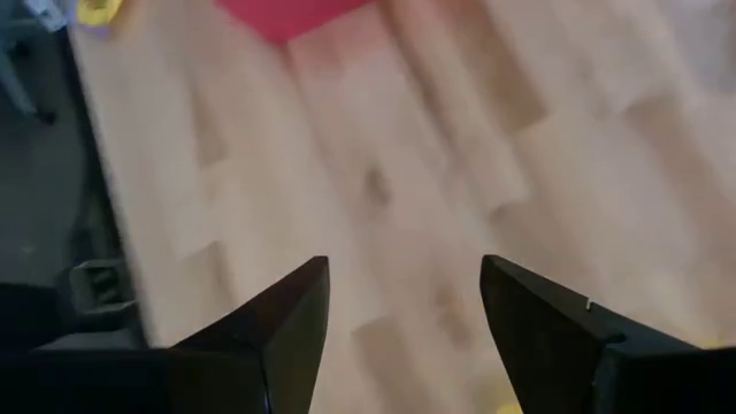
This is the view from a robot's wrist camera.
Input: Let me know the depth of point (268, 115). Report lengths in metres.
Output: Roughly 0.349 metres
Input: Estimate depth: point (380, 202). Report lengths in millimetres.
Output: Roughly 314 millimetres
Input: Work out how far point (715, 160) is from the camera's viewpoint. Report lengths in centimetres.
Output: Roughly 26.3 centimetres
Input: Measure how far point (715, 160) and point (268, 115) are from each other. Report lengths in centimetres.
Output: Roughly 35.7 centimetres
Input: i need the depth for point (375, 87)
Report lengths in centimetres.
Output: Roughly 32.9 centimetres
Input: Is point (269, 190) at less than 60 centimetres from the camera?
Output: Yep
